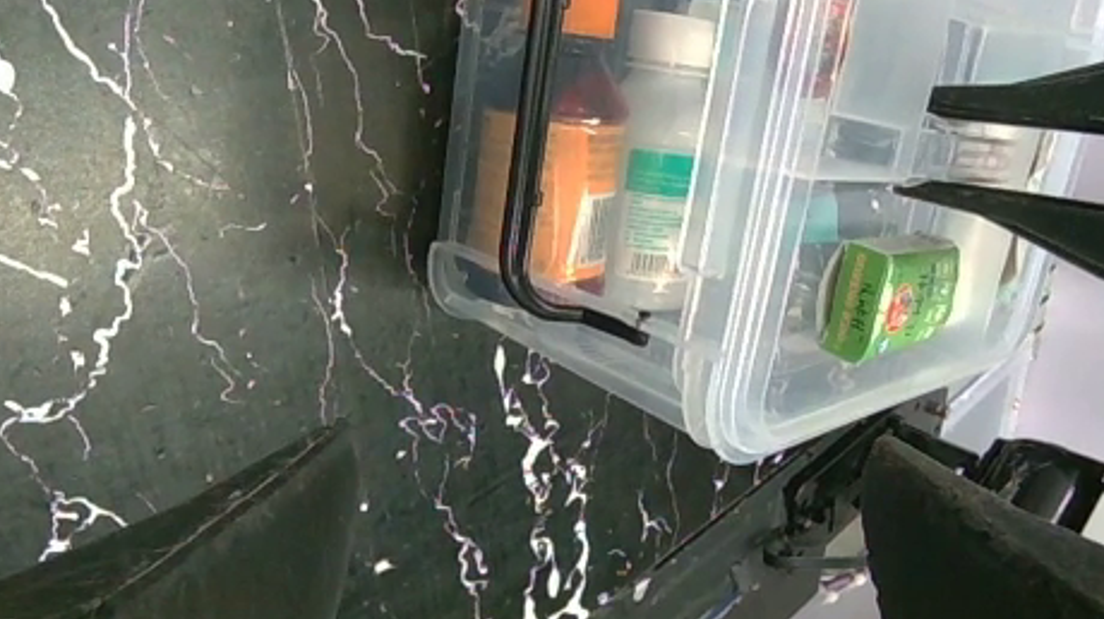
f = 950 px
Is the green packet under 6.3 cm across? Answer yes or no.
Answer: Yes.
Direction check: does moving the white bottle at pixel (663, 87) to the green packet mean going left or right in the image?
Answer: Right.
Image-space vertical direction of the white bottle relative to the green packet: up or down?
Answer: Up.
